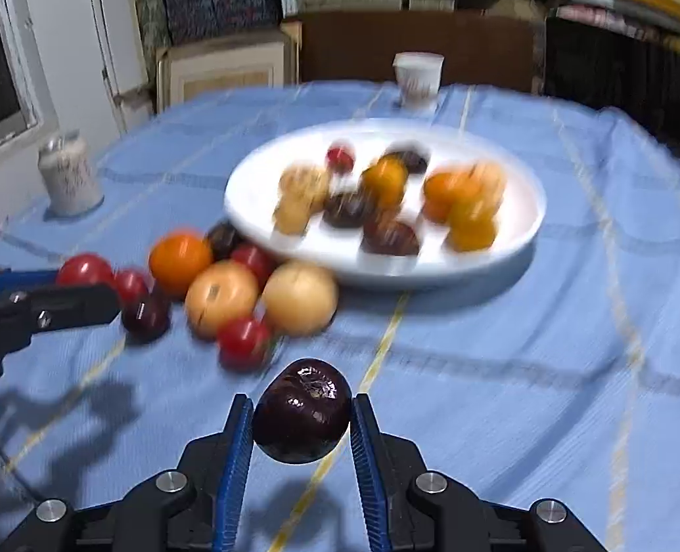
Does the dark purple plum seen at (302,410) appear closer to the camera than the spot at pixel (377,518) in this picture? no
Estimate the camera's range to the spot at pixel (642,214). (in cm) 32.3
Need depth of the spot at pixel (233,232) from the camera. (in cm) 28.6
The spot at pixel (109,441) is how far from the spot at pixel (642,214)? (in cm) 47.8
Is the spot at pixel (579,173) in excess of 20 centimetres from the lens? yes
